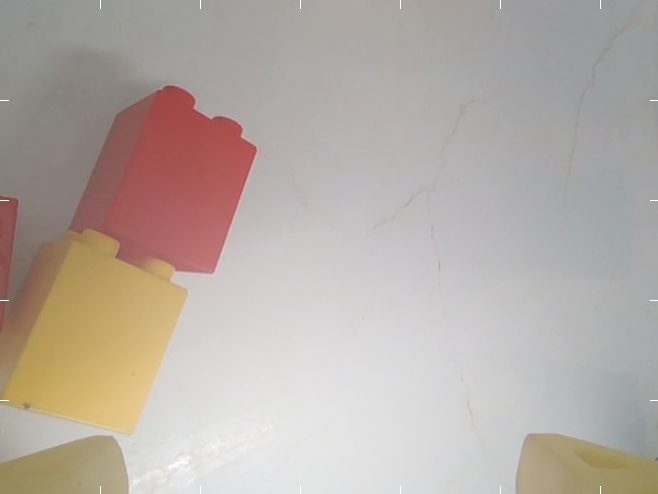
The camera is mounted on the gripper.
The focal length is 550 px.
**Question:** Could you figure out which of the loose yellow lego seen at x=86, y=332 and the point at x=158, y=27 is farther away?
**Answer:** The point at x=158, y=27 is further.

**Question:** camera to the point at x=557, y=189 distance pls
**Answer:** I'd estimate 32.3 cm.

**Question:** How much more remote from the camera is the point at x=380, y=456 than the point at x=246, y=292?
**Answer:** Looks like 4.1 cm.

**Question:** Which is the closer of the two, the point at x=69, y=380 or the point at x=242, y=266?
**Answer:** The point at x=69, y=380 is closer to the camera.

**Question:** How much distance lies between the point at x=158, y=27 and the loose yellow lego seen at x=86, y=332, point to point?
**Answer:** They're about 9.8 cm apart.

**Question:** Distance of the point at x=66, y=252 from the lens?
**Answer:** Roughly 12.4 cm from the viewpoint.

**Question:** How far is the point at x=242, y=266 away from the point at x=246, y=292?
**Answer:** Approximately 0.9 cm.

